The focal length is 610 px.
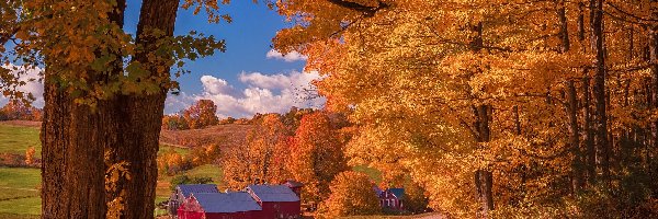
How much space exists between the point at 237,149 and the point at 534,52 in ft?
151

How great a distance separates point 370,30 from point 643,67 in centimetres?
634

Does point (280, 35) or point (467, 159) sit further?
point (467, 159)

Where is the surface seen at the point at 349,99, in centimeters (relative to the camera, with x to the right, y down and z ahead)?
(52, -27, 1563)

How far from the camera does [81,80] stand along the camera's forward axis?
5.69 m

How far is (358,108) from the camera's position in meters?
14.8

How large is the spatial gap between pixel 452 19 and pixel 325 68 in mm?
5052

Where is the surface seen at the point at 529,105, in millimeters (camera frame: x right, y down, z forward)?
(4667, -90, 14148)

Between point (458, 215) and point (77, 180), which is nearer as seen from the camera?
point (77, 180)

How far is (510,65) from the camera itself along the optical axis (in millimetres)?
11445

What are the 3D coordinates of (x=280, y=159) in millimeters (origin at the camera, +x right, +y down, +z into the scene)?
(-4456, 4556, 55406)

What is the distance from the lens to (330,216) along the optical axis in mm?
41344

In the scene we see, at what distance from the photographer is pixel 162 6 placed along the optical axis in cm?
767

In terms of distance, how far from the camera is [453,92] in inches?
539

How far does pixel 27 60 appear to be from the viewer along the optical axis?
6164 mm

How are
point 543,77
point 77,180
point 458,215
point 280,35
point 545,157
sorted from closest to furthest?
point 77,180
point 280,35
point 543,77
point 545,157
point 458,215

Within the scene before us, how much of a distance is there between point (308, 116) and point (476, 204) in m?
37.5

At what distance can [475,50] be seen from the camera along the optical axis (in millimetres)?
14562

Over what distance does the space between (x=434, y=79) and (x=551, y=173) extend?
4.79m

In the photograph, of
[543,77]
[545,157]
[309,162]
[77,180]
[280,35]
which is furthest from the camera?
[309,162]

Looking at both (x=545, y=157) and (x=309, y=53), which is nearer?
(x=545, y=157)

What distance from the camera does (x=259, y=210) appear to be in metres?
47.9

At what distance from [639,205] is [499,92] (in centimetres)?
346
